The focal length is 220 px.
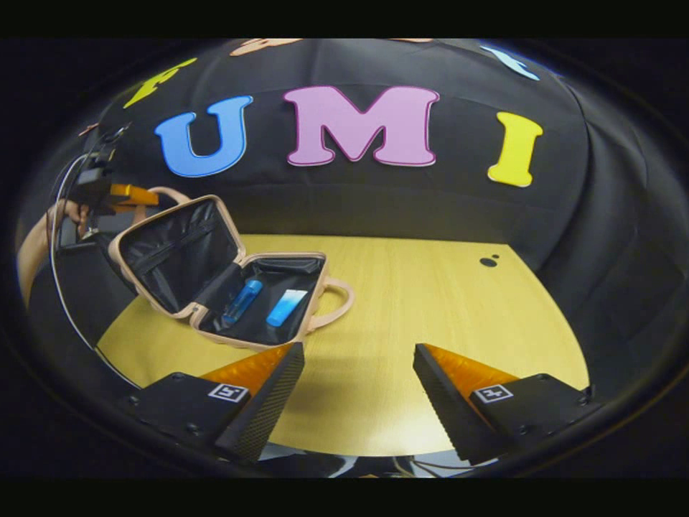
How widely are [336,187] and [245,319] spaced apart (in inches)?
17.57

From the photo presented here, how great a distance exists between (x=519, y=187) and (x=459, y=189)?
0.23 m

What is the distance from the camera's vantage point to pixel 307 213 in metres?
0.65

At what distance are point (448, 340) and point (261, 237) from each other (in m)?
0.69

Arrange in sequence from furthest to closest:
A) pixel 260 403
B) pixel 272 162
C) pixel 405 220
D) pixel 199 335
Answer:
pixel 405 220 > pixel 272 162 > pixel 199 335 > pixel 260 403

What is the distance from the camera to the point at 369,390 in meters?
0.27

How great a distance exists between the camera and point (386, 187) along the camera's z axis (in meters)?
0.56

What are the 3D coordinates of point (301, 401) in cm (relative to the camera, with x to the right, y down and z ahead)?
(-7.0, 24.6, 25.9)

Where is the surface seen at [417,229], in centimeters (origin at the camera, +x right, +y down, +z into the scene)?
(23.0, -10.8, 66.0)

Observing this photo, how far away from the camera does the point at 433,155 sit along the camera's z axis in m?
0.45

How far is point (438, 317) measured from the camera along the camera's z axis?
0.40 metres

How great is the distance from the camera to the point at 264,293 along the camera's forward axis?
1.612ft

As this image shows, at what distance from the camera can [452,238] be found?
66.9 centimetres

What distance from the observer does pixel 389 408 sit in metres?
0.24

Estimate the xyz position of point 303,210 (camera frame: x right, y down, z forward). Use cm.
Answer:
(-12.4, -16.9, 64.4)

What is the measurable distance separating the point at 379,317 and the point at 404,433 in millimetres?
266

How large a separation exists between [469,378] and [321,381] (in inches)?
11.07

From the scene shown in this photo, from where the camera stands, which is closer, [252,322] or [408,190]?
[252,322]

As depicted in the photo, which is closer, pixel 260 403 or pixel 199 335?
pixel 260 403

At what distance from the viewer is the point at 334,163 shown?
0.51 meters

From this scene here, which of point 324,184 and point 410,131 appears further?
point 324,184

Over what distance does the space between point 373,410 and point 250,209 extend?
27.26 inches

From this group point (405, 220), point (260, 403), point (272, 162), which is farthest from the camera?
point (405, 220)
